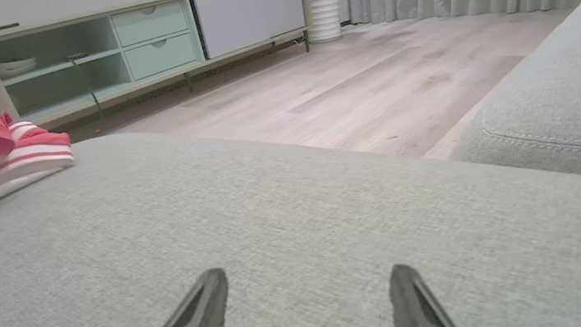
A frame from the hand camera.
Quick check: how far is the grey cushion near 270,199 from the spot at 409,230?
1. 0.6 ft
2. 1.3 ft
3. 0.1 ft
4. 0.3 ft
4
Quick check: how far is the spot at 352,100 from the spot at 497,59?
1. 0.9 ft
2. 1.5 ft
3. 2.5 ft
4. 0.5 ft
3
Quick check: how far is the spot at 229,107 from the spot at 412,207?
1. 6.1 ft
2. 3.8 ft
1
